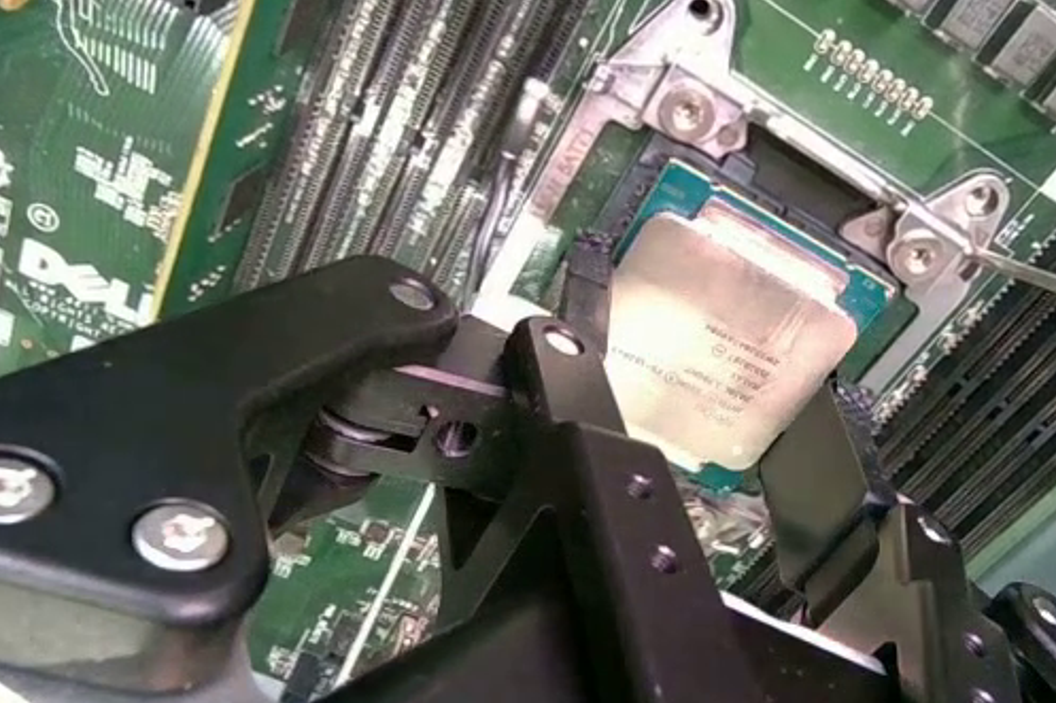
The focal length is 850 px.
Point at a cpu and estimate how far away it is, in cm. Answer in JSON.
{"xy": [731, 317], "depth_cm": 14.3}
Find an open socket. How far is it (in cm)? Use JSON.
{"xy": [674, 113], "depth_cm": 13.0}
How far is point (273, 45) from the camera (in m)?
0.110
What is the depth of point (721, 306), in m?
0.142
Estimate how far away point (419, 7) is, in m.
0.125
